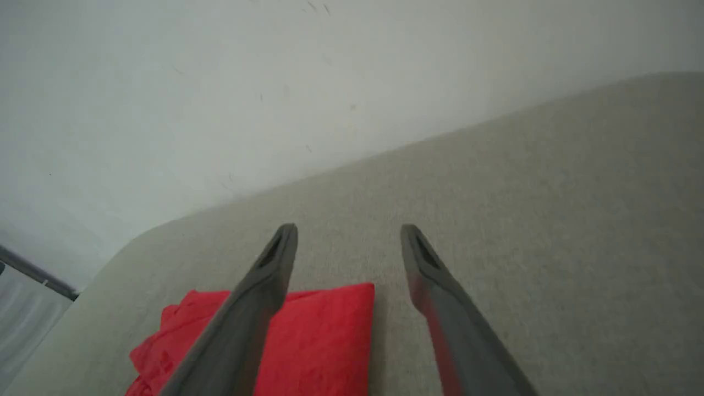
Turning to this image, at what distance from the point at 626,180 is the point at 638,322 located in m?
0.125

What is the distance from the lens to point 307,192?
15.89 inches

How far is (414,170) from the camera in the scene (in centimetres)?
33.7

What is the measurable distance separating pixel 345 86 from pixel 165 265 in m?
0.410

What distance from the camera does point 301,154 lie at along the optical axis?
0.591m

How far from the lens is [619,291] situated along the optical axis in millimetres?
157

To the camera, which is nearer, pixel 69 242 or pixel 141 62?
pixel 141 62

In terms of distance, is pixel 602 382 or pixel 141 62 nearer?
pixel 602 382

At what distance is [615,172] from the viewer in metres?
0.220

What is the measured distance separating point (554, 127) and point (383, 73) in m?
0.267

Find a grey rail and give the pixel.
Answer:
(33,273)

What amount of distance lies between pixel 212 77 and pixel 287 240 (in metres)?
0.520

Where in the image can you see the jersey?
(319, 335)

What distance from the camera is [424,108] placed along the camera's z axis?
486mm

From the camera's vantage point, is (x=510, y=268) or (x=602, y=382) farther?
(x=510, y=268)

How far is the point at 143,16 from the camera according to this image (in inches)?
17.21

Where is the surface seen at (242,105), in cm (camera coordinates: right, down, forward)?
(-21.2, -17.8, 52.7)

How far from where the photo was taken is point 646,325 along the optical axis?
14.0 cm

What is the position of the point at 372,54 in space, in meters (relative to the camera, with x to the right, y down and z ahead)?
(0.034, -0.231, 0.436)
